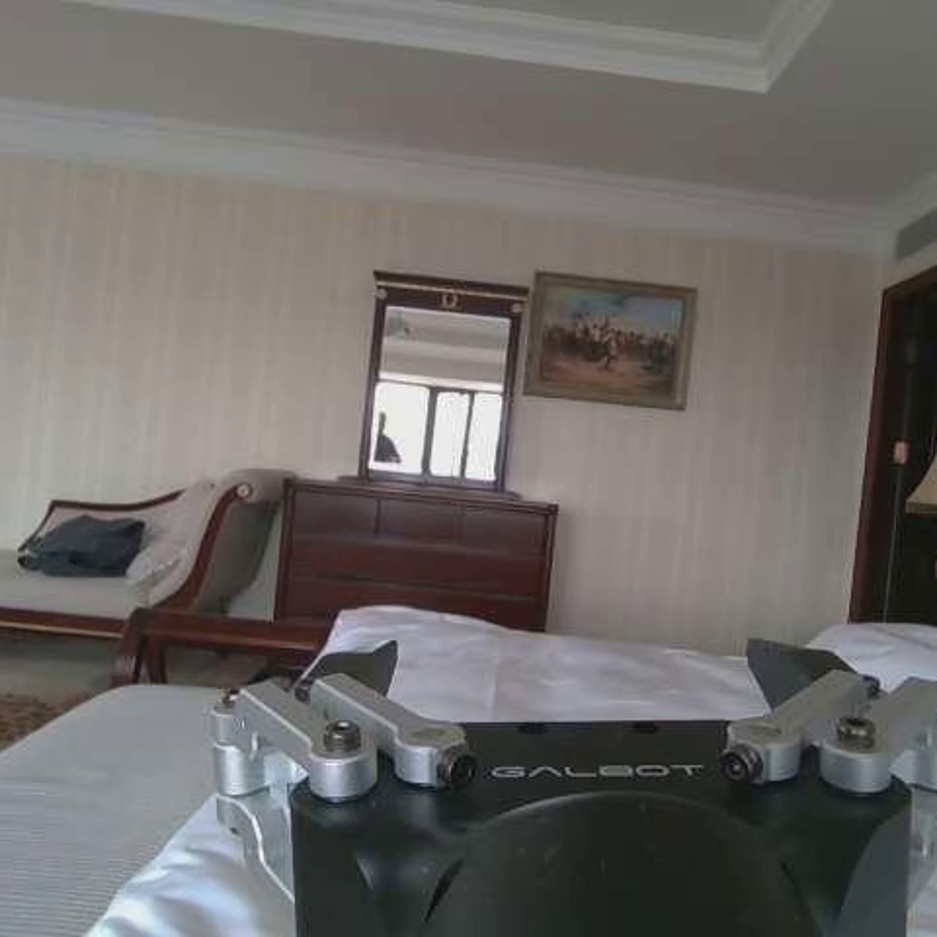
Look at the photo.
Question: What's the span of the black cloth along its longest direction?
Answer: 46 cm

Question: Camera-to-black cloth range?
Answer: 306 cm

